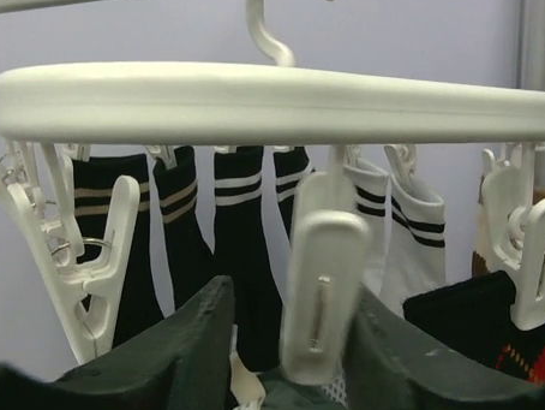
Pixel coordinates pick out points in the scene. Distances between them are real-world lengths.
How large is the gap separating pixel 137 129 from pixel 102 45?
526 millimetres

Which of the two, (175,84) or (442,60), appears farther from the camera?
(442,60)

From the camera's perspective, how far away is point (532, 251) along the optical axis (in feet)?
0.434

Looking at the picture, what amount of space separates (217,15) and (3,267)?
0.408m

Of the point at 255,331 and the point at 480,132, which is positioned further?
the point at 255,331

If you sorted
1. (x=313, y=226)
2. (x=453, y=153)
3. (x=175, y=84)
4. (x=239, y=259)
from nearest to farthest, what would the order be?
(x=175, y=84)
(x=313, y=226)
(x=239, y=259)
(x=453, y=153)

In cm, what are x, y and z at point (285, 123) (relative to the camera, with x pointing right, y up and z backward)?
(0.2, 1.3, -7.8)

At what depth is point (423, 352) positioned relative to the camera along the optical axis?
83 millimetres

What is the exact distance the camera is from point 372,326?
0.318ft

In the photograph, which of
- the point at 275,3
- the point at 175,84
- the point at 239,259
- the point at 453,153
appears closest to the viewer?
the point at 175,84

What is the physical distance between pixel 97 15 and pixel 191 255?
0.963 feet

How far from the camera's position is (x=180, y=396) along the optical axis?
76mm

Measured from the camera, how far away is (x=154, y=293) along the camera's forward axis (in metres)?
0.476

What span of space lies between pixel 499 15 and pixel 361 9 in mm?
223

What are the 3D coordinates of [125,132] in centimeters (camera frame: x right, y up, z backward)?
(-2.3, 1.1, -7.3)

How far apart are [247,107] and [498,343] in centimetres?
12.3

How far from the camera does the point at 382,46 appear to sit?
64.5 cm

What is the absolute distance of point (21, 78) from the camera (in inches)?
2.97

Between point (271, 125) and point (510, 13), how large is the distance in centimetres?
75.1

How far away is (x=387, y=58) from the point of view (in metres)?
0.651

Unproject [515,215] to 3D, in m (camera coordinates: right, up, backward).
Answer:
(0.072, -0.003, -0.138)

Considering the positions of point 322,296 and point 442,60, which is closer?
point 322,296

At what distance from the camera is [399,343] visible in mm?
88
